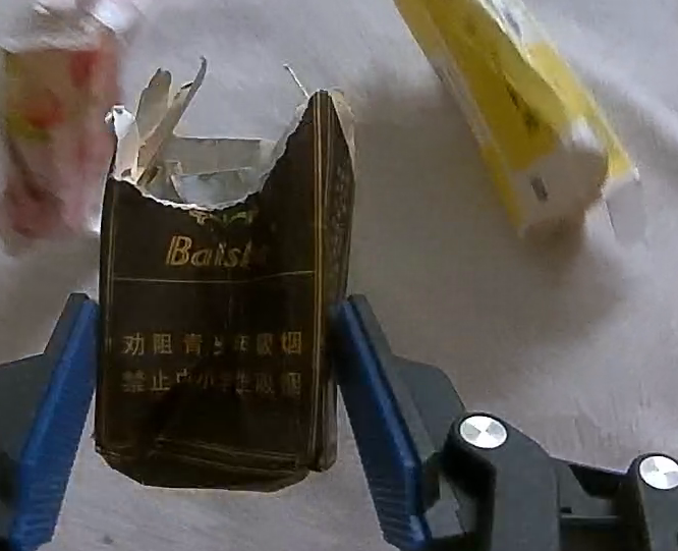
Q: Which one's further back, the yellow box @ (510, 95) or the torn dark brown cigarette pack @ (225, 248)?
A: the yellow box
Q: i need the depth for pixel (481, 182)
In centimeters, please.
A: 24.3 centimeters
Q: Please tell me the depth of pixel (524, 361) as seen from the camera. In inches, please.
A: 8.6 inches
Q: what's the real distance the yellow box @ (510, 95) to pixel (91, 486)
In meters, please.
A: 0.200 meters
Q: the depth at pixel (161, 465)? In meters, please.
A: 0.117 meters
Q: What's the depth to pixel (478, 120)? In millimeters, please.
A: 225 millimeters
